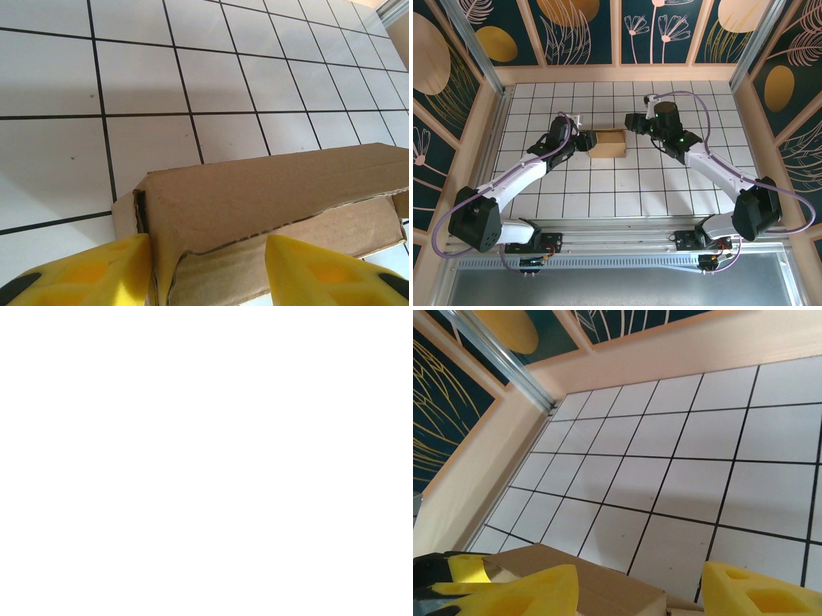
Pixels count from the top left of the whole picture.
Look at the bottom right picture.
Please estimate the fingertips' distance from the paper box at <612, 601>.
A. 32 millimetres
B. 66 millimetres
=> B
